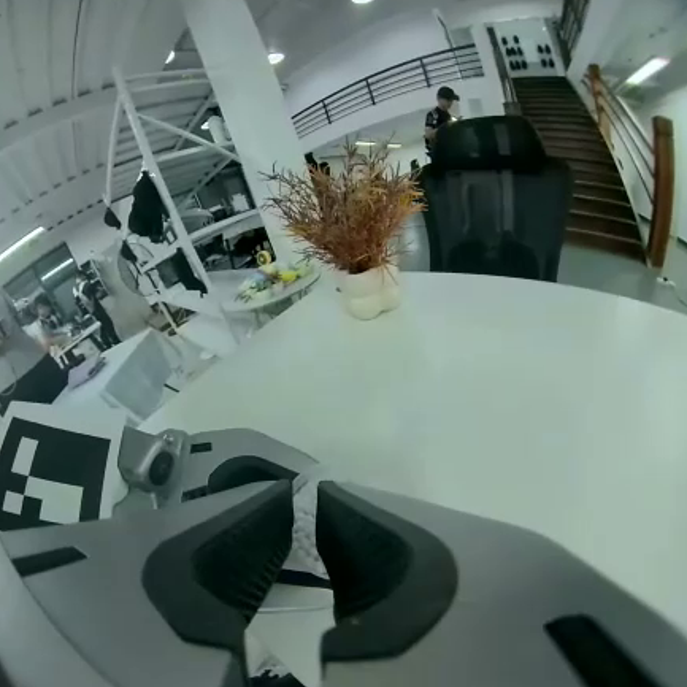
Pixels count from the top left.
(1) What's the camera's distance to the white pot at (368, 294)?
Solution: 0.355 metres
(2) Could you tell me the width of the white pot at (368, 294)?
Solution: 0.093 metres
